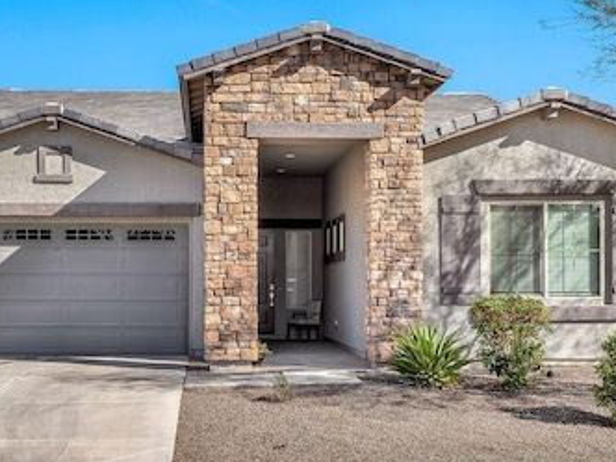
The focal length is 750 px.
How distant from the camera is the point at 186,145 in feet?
44.1

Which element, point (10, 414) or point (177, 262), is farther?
point (177, 262)

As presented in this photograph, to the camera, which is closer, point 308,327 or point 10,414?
point 10,414

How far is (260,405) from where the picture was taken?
9220mm

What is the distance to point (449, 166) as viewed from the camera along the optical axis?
12956mm

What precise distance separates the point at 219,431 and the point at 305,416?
1.20 meters

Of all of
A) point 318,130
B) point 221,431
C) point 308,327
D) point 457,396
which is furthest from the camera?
point 308,327

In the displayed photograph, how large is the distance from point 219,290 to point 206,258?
547mm

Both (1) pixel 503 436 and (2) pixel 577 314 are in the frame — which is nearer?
(1) pixel 503 436

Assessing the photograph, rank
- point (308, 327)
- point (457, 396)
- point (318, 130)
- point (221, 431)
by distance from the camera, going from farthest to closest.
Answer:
point (308, 327) > point (318, 130) > point (457, 396) > point (221, 431)

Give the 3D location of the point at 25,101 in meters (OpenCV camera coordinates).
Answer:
(-7.50, -3.44, 19.60)

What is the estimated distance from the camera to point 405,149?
12.4 m

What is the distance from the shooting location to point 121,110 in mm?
19190

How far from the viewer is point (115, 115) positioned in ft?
60.9

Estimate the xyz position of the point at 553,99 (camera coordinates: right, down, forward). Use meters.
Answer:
(4.00, -2.13, 12.81)

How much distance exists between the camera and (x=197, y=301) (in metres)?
13.5

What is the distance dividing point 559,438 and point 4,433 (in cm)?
595

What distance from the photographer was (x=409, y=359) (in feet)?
35.4

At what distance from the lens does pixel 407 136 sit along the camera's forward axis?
1238 centimetres

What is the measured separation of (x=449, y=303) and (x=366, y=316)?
149 cm

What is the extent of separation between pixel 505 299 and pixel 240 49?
18.2 ft

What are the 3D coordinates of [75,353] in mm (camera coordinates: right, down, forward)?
(-4369, 2292, 13633)

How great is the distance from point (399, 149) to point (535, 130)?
8.26 feet
